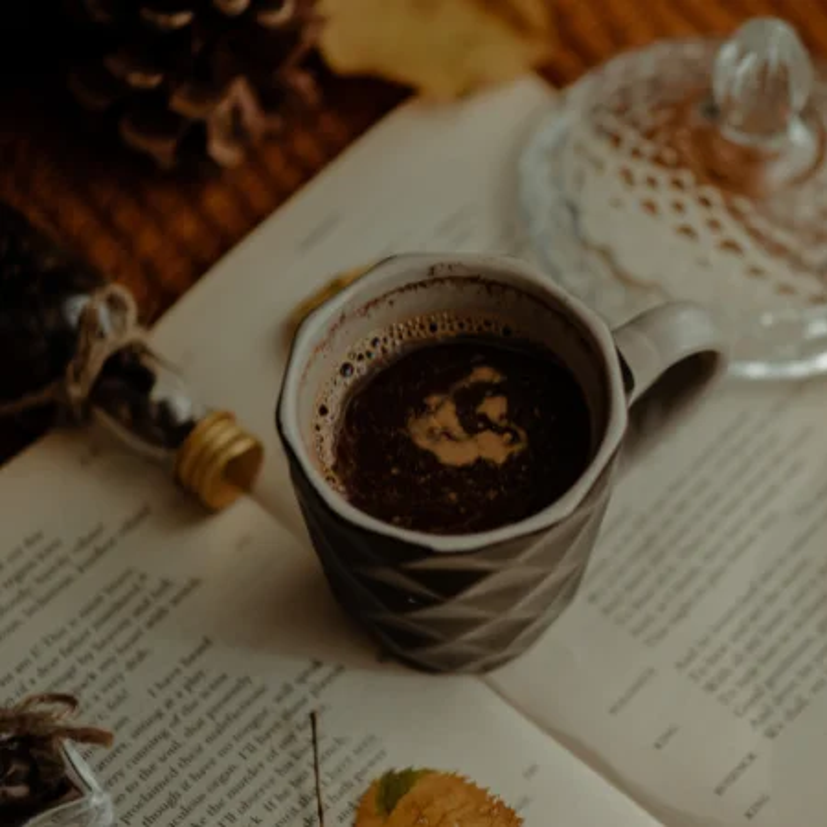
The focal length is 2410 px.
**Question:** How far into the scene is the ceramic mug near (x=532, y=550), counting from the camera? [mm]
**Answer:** approx. 546 millimetres

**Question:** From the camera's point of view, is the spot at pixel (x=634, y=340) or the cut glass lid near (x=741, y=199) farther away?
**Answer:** the cut glass lid near (x=741, y=199)

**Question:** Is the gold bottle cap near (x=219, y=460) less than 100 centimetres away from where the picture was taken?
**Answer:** yes

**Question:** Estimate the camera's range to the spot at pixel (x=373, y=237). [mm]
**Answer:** approx. 674 millimetres

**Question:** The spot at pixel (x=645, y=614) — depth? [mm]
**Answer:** approx. 623 millimetres

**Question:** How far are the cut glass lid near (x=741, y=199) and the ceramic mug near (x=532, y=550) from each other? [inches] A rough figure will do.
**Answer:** approx. 6 inches

